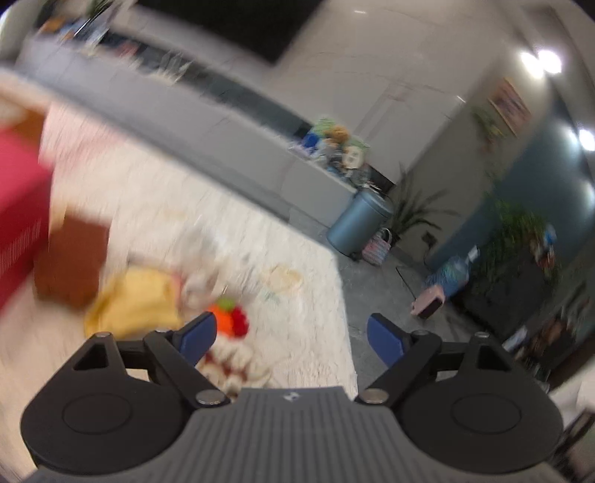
Query: Please tell me the depth of pixel (x=282, y=372) as seen from the camera. Answer in centimeters. No need to be exact. Answer in JSON.
Result: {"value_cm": 28}
Query: Can you estimate how far pixel (x=282, y=372) is from pixel (x=319, y=203)? Answer in centimeters. No need to be exact. Answer in JSON.
Result: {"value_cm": 156}
Query: Estimate the camera's range to pixel (x=93, y=70). Answer in centimeters. No need to be exact. Answer in JSON.
Result: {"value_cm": 121}
Query: how far between pixel (x=478, y=323) and pixel (x=225, y=180)
Answer in centimeters. No need to be exact. Answer in JSON.
Result: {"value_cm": 270}
